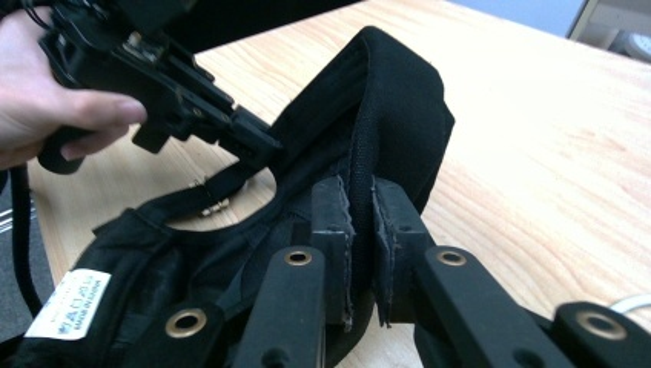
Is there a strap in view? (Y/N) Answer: Y
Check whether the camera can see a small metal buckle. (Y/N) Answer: Y
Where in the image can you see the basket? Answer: I'd need a view that shows the basket, and this one doesn't.
